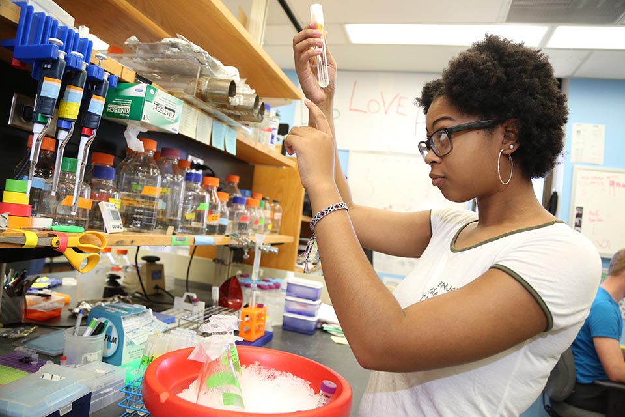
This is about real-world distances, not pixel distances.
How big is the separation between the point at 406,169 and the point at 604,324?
8.14 ft

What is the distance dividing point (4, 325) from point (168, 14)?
48.5 inches

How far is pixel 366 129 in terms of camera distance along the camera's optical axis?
4.51 meters

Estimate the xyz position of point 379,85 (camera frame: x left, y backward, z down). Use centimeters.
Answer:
(-76, -448, -138)

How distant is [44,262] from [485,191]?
2.93 metres

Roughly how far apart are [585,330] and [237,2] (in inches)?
134

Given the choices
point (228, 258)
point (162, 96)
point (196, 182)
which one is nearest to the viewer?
point (162, 96)

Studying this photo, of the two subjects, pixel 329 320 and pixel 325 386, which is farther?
pixel 329 320

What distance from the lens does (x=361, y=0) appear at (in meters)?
3.11

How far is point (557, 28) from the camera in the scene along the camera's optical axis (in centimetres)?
323

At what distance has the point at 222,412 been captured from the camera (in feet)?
2.05

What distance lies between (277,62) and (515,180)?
13.7ft

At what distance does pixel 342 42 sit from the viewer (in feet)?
12.7

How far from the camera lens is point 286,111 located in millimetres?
4773

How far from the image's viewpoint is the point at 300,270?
9.25 ft

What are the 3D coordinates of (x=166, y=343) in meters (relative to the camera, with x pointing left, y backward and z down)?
(0.41, -1.12, 0.38)

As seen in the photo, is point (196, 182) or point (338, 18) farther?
point (338, 18)

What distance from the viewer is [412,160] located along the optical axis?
4391 millimetres

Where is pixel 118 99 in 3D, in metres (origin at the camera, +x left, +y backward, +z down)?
(0.53, -1.10, -0.30)

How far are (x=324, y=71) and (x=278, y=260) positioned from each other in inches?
68.7

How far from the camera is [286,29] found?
3.76 metres

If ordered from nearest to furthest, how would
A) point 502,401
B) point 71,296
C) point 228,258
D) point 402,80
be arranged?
point 502,401 < point 71,296 < point 228,258 < point 402,80
